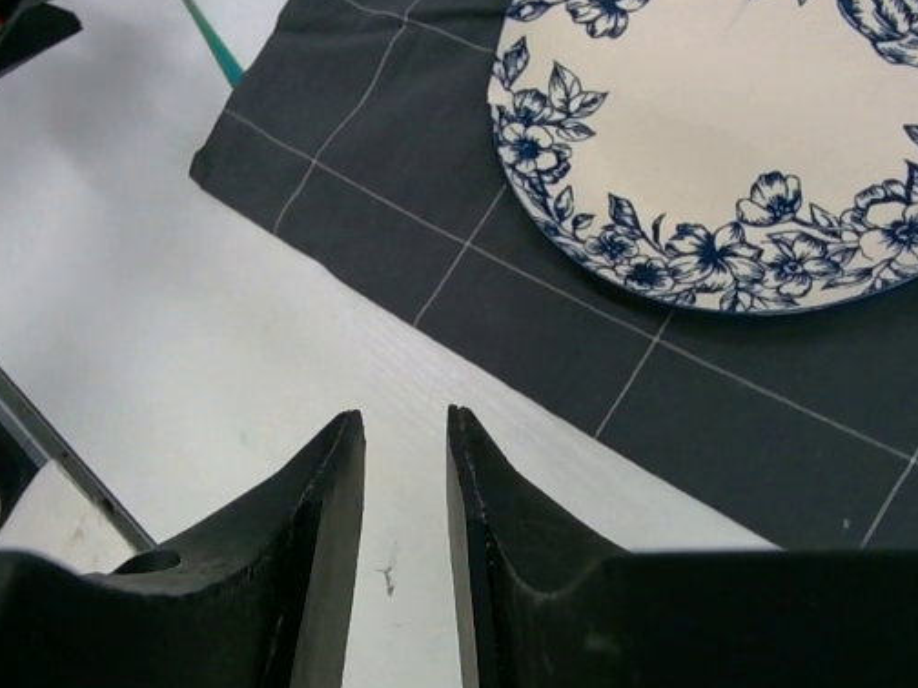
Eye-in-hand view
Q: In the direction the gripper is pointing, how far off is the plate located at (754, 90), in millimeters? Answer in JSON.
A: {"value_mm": 181}
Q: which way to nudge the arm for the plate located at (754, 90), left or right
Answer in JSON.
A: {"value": "right"}
